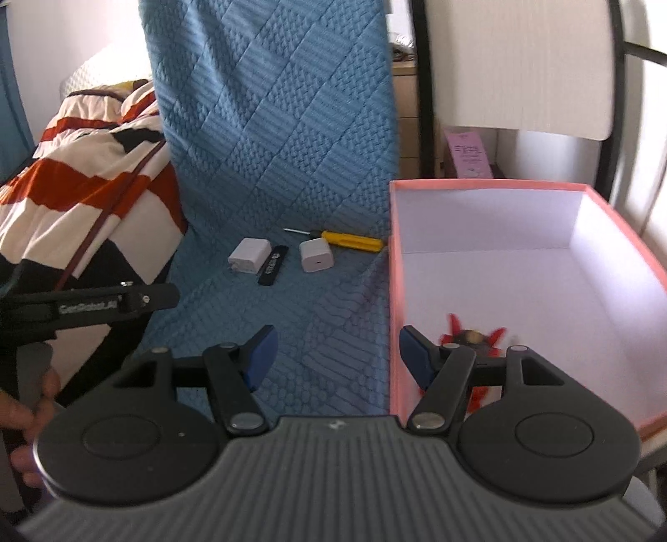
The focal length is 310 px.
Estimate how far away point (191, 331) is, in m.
0.362
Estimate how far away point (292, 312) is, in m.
0.376
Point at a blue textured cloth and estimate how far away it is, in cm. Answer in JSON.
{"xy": [276, 96], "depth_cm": 35.8}
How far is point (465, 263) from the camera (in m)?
0.397
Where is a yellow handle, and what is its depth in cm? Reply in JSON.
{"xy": [341, 239], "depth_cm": 44.8}
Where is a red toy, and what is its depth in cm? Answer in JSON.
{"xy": [464, 335], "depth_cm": 21.9}
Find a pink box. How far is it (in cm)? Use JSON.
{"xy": [540, 260], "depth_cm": 37.7}
